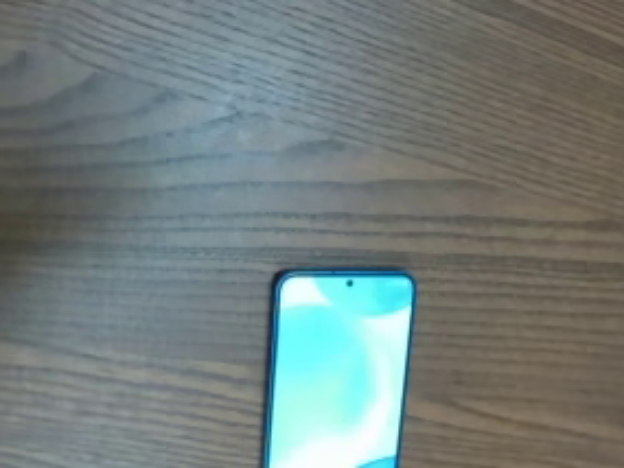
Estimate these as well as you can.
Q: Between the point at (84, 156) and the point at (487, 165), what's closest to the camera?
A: point at (84, 156)
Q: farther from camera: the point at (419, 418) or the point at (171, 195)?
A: point at (419, 418)
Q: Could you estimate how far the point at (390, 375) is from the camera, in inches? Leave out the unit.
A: 14.6
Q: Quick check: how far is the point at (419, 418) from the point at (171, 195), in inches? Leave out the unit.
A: 7.3
